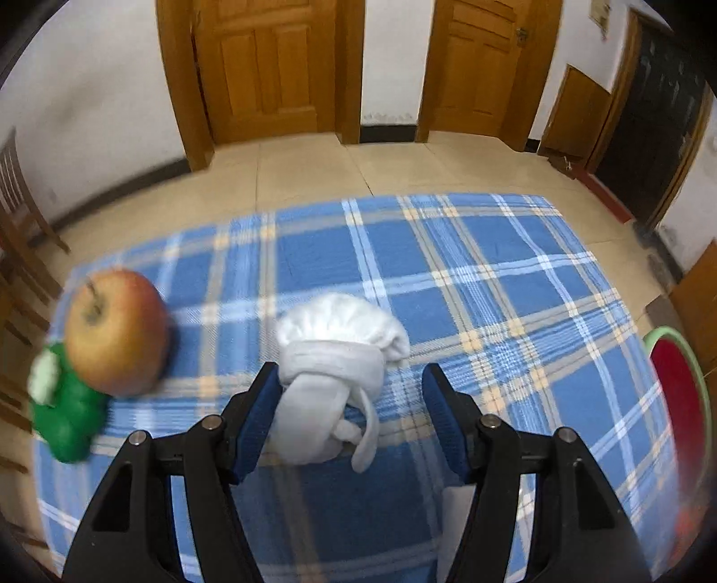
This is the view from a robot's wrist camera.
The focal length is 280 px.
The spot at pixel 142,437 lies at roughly 58 millimetres from the camera.
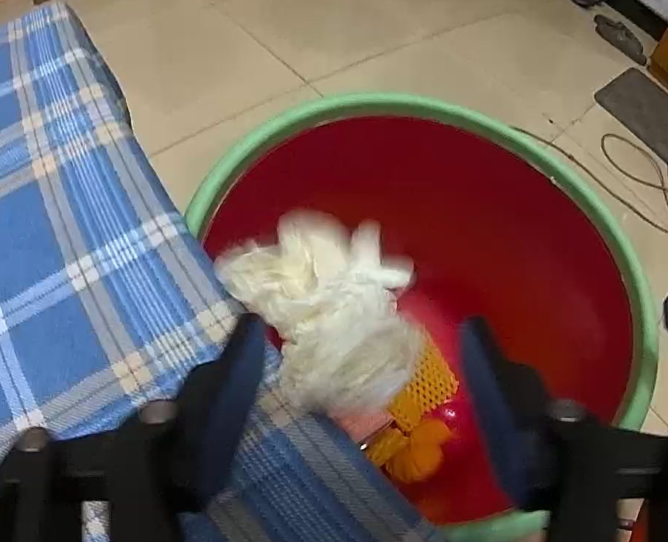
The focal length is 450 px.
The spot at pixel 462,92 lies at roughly 1118 millimetres from the camera.
